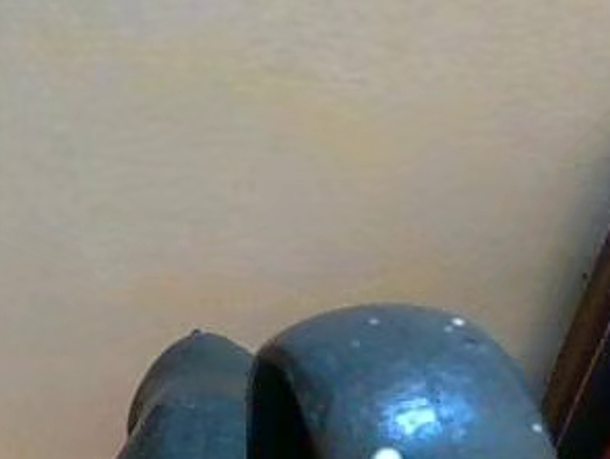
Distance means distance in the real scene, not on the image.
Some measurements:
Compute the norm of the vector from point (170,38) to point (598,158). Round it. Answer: 28 centimetres
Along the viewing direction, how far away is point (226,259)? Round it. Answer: 51 centimetres
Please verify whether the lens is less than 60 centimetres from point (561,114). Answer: Yes
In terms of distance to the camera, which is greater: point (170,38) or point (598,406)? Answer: Point (598,406)
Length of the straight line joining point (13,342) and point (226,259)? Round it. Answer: 15 centimetres
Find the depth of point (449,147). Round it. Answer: 50 centimetres
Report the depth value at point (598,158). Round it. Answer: 54 centimetres
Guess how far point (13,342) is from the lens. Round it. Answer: 51 centimetres
